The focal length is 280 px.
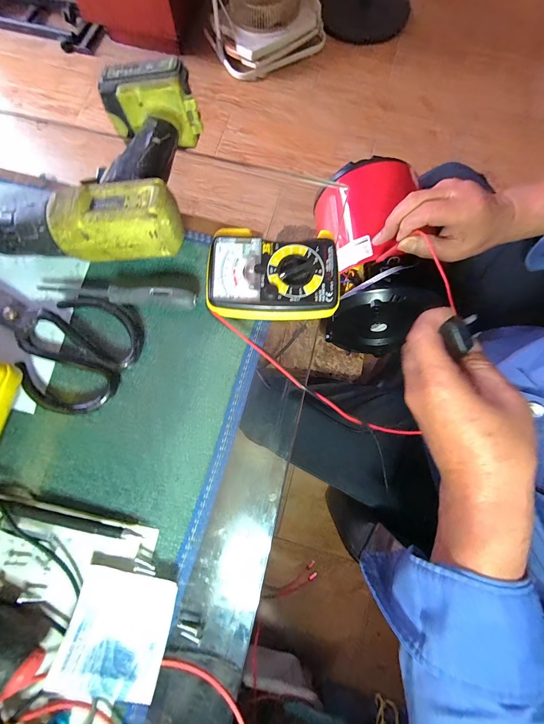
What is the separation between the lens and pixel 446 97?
116.8 centimetres

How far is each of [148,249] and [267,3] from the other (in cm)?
154.0

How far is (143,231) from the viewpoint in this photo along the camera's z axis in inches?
8.41

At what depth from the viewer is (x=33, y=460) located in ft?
0.781

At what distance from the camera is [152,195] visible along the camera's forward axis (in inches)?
8.19

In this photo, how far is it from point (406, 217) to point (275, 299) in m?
0.210

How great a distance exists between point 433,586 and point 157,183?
1.228 ft

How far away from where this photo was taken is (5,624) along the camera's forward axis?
196 millimetres

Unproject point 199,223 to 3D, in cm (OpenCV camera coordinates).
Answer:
(-7.8, -14.8, 28.6)

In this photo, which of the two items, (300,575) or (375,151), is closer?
(300,575)

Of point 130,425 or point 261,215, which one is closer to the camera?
point 130,425

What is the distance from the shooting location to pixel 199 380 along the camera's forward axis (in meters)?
0.254

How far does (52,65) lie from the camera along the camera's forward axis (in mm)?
1141

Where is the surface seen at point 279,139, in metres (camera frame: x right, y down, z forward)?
(0.026, -0.901, 1.083)

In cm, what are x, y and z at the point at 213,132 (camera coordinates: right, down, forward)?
(-24.3, -93.8, 108.7)

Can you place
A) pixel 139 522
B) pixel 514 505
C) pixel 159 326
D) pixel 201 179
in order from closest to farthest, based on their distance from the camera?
pixel 514 505 → pixel 139 522 → pixel 159 326 → pixel 201 179

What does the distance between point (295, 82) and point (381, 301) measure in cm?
133.8

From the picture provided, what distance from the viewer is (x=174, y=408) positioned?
0.815 feet

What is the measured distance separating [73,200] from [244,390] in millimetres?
204

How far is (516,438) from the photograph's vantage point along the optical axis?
20.0cm

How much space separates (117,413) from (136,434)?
2.5 centimetres

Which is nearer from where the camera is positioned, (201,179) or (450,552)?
(450,552)

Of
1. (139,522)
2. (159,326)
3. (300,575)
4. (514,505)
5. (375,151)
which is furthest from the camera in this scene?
(375,151)
